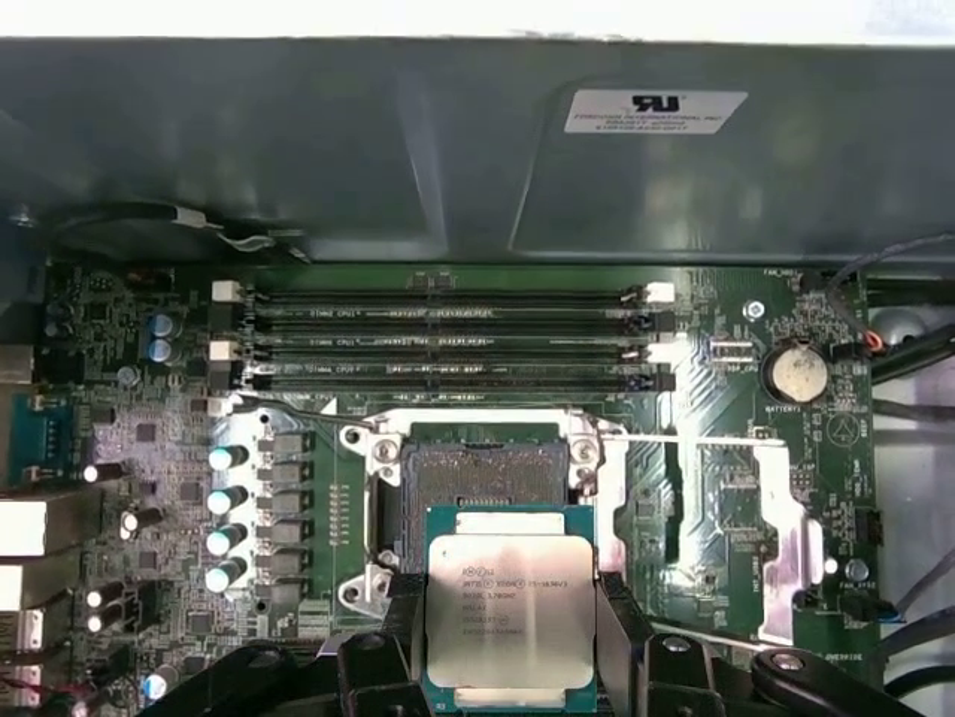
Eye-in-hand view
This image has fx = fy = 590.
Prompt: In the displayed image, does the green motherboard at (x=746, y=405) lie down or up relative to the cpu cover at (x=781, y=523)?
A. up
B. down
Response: A.

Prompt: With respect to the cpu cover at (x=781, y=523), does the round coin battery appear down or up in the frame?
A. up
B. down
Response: A.

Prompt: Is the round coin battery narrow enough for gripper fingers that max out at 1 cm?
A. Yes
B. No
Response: B.

